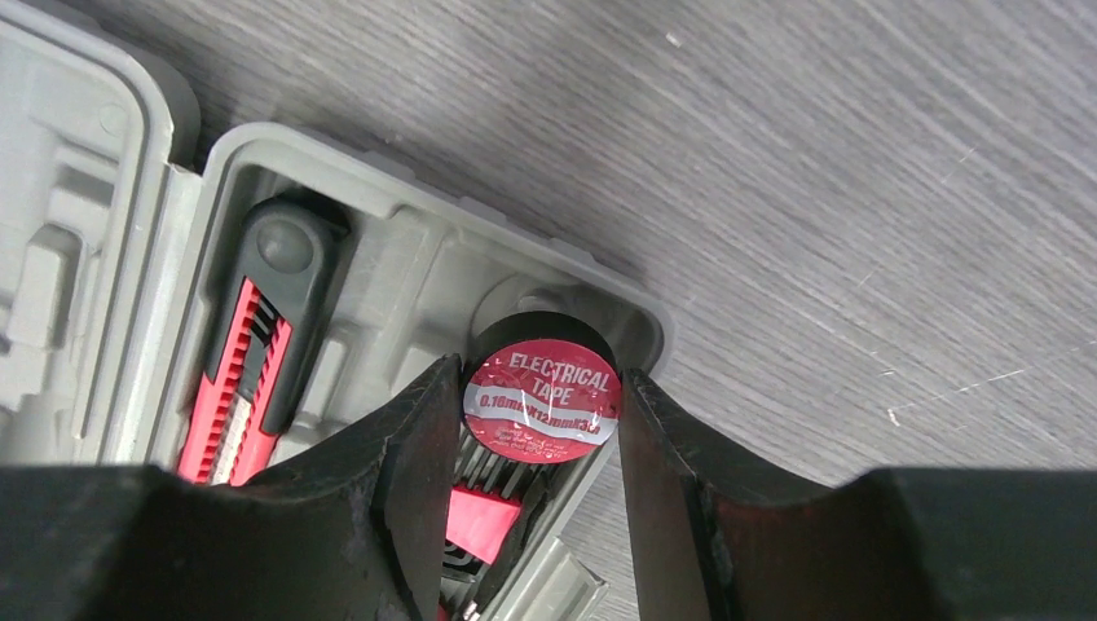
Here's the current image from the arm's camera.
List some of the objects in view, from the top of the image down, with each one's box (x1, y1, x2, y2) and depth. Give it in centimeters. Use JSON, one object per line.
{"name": "gray plastic toolbox", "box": [0, 0, 673, 620], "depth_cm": 13.3}
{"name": "red black utility knife", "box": [179, 190, 351, 485], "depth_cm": 14.0}

